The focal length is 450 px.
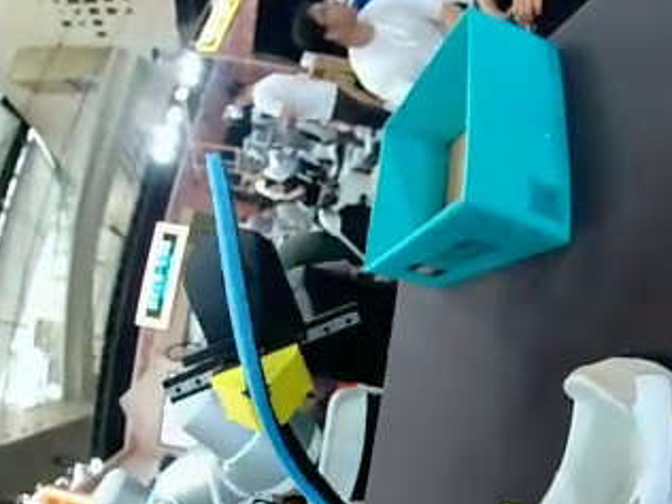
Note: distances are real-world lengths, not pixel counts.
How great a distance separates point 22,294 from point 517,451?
7082 mm

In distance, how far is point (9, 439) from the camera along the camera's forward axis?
4.91m

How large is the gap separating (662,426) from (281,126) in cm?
477.9

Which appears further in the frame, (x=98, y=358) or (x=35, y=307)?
(x=98, y=358)

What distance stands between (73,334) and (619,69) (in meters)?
7.76

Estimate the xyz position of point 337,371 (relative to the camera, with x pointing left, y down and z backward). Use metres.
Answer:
(-0.005, 0.490, -1.803)

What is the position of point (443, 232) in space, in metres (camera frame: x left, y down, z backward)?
(-0.124, -0.025, -0.514)

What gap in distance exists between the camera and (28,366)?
5.59 metres

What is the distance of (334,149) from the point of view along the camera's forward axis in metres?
4.99

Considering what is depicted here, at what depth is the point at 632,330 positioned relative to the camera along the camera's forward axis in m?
0.33

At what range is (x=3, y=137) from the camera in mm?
5018

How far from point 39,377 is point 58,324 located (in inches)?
36.13

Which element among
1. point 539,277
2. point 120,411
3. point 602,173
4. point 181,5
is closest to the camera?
point 602,173

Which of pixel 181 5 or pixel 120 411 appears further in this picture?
pixel 120 411

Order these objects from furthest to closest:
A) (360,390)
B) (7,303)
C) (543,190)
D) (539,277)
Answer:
1. (7,303)
2. (360,390)
3. (539,277)
4. (543,190)

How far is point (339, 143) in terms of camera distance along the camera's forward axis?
4902 millimetres

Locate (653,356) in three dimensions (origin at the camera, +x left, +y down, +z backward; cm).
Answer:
(-26.7, 7.2, -30.0)

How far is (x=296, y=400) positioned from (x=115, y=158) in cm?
717.6

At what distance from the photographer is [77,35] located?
5.28 metres

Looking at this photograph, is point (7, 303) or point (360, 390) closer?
point (360, 390)

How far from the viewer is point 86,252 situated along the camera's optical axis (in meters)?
6.46

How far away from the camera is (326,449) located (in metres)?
1.31

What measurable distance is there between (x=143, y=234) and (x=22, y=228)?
207.9 centimetres
